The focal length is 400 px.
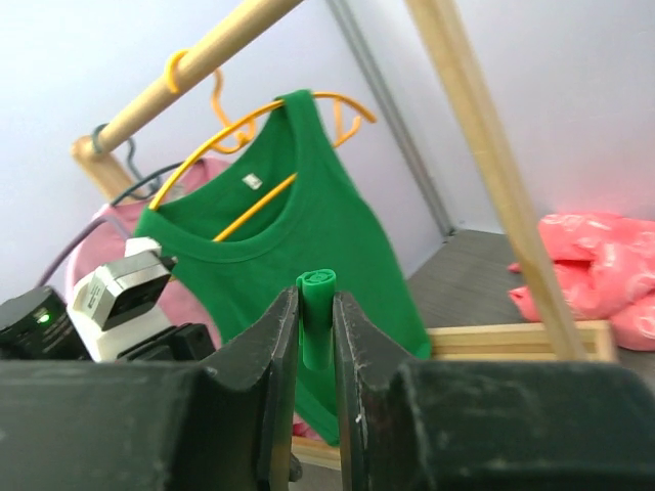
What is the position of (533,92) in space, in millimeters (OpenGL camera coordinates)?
(335, 250, -631)

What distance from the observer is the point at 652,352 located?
0.502 meters

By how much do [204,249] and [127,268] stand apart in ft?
0.598

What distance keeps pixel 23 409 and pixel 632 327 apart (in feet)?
2.054

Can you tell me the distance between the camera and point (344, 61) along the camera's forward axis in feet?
2.722

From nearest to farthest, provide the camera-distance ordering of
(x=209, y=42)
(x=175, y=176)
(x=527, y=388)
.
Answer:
(x=527, y=388) < (x=209, y=42) < (x=175, y=176)

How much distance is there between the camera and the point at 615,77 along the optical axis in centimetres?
53.1

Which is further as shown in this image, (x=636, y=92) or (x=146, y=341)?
(x=636, y=92)

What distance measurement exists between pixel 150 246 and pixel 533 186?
0.699 meters

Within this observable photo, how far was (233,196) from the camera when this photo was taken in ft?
1.497

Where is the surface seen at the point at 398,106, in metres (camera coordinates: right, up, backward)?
(0.169, 0.317, -0.887)

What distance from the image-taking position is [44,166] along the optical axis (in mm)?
641

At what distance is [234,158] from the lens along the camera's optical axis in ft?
2.410

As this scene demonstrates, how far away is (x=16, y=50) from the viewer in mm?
603

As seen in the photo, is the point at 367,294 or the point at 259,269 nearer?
the point at 259,269

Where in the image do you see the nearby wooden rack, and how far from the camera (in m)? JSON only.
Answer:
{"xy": [488, 153], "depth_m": 0.312}

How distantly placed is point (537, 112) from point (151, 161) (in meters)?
0.652

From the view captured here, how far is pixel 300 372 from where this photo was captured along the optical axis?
1.712ft
